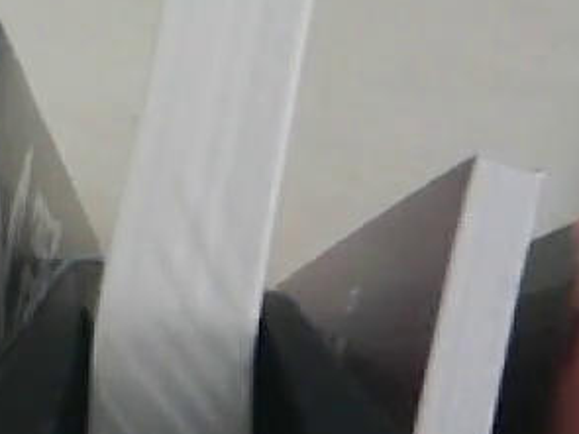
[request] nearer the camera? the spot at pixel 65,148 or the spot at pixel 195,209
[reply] The spot at pixel 195,209
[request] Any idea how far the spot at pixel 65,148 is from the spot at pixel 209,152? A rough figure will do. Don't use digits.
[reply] Twenty-nine centimetres
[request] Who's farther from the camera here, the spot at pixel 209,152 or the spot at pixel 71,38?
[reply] The spot at pixel 71,38
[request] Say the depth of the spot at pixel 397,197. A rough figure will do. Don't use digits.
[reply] Thirty-nine centimetres
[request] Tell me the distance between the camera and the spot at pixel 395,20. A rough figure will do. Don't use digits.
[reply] Forty-one centimetres
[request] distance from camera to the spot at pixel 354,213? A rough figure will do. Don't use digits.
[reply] Thirty-eight centimetres
